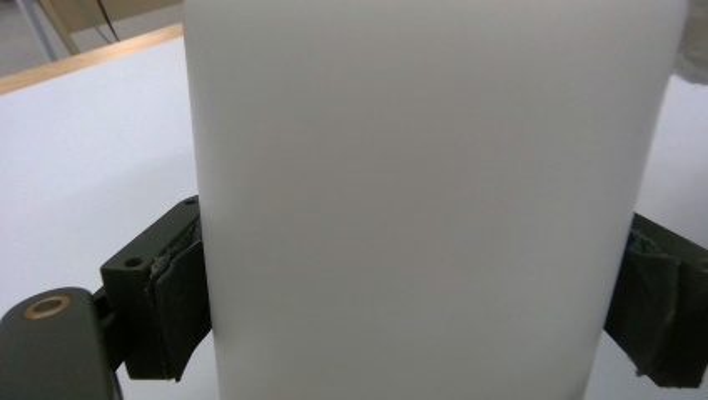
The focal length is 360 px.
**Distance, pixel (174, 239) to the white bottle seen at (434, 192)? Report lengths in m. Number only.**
0.054

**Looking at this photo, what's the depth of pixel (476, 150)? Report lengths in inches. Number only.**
2.0

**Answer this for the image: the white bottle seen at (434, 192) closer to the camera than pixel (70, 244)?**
Yes

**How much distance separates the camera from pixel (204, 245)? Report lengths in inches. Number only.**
2.7

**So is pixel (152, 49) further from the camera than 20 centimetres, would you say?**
Yes

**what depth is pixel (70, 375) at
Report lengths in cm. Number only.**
4.9

